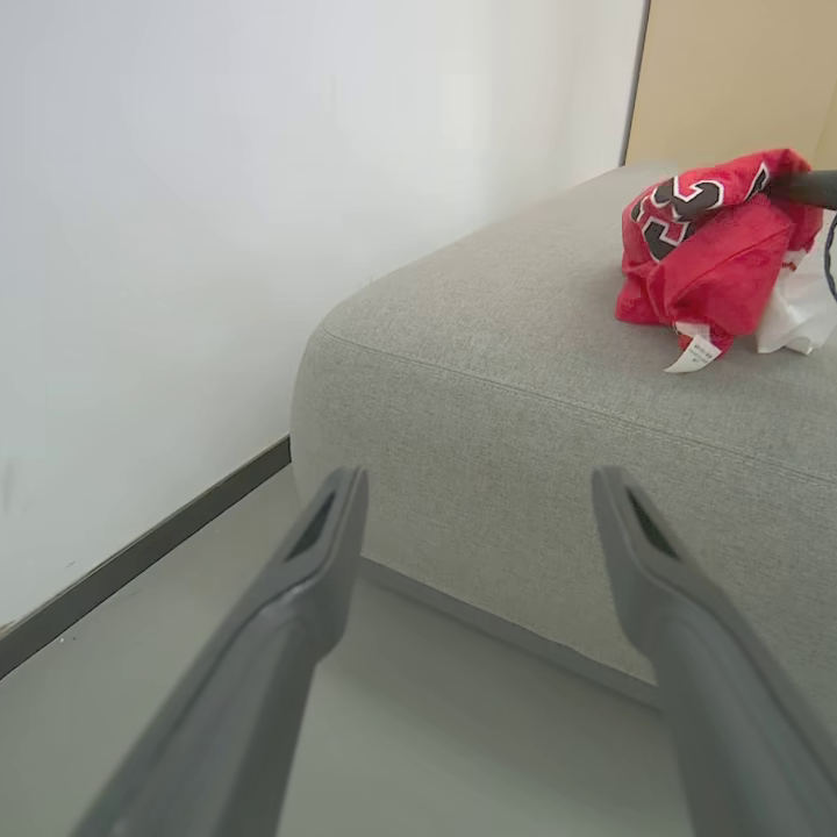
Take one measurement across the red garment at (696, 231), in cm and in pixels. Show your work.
Physical size ≈ 12.2 cm
Edges: (626, 210), (793, 261)
Apparent size = √((793 - 626)² + (261 - 210)²) = 175 px
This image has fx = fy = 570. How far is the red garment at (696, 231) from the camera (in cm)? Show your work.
Depth = focal length × physical size / apparent size = 570 × 12.2 / 175 = 39.7 cm
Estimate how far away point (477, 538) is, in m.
0.491
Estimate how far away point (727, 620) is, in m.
0.065
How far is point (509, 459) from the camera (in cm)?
44.7
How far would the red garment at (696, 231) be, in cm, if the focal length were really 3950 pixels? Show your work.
Depth = focal length × physical size / apparent size = 3950 × 12.2 / 175 = 275.4 cm
